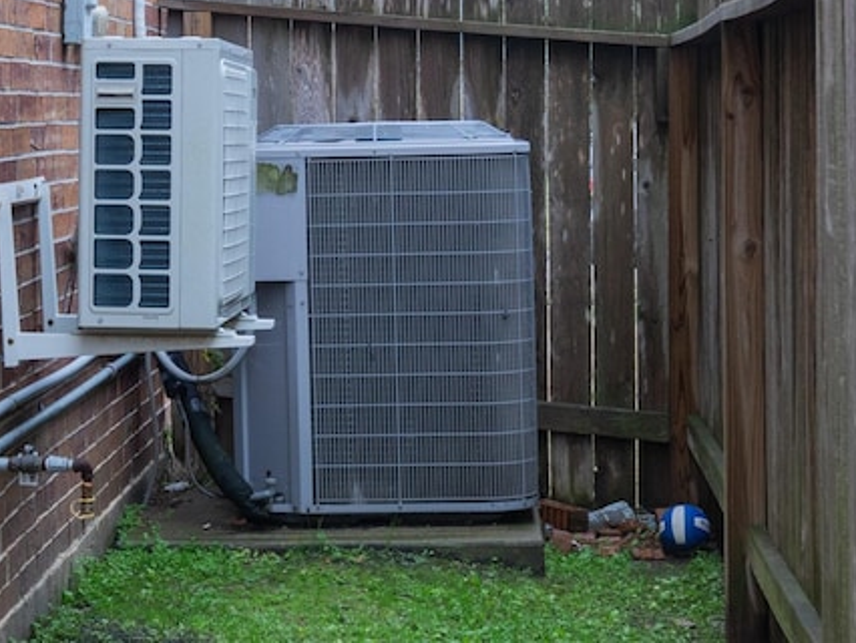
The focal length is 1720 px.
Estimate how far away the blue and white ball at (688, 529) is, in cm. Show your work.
Opposite edges: (658, 529), (712, 529)
True size ≈ 19.8 cm
Size in pixels = 712 - 658 = 54 px
Depth = focal length · true size / size in pixels = 1720 · 19.8 / 54 = 630.7 cm
